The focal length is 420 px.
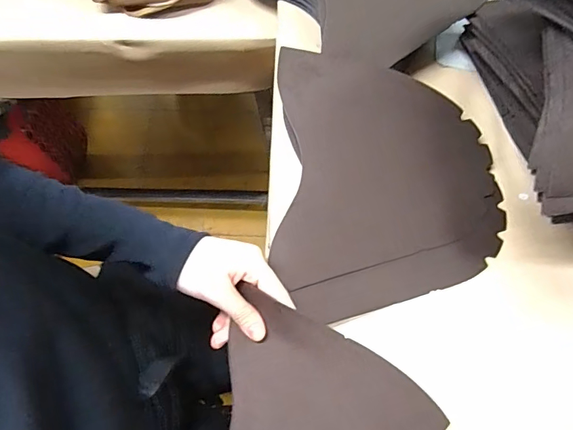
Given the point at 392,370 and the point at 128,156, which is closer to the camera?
the point at 392,370

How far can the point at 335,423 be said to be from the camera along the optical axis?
12.71 inches

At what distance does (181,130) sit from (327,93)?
2.948 feet

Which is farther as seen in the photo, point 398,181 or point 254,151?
point 254,151

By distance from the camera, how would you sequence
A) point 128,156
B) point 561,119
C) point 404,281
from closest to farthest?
point 561,119
point 404,281
point 128,156

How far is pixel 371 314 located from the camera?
375 millimetres

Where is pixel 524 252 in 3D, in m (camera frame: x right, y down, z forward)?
(0.221, 0.035, 0.389)

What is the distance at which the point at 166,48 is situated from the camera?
52.8 cm

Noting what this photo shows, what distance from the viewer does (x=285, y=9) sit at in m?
0.49

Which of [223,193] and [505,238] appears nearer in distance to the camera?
[505,238]

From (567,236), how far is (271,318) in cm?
28.6

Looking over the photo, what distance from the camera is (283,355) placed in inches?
13.61

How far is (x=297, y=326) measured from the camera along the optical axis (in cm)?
34.3

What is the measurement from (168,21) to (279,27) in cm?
14.1

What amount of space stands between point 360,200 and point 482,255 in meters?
0.12

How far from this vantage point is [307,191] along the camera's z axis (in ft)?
1.34

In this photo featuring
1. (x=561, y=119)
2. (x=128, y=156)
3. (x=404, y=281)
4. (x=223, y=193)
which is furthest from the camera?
(x=128, y=156)

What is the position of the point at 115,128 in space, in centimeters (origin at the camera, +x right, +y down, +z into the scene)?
(-51.1, -25.9, 125.1)

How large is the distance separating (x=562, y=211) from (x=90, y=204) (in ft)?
1.23

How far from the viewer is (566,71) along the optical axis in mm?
314

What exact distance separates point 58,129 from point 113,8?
600 mm

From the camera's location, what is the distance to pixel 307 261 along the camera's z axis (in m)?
0.39

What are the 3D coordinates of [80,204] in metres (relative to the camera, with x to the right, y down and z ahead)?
(-0.174, -0.009, 0.356)
